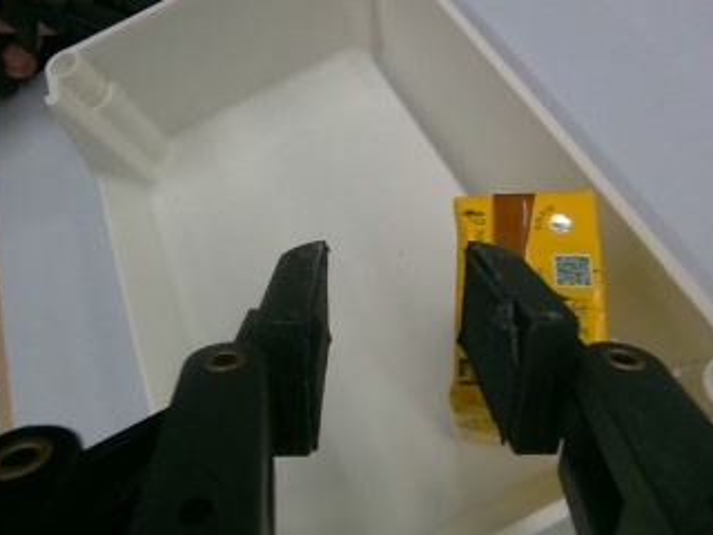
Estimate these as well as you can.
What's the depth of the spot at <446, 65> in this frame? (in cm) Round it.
24 centimeters
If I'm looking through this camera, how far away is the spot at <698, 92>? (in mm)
261 millimeters
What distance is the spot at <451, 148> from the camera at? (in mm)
269 millimeters
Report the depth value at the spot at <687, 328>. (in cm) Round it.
15 centimeters
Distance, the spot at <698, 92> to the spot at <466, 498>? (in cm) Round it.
25 centimeters
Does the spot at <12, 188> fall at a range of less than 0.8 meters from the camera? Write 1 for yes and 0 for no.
1
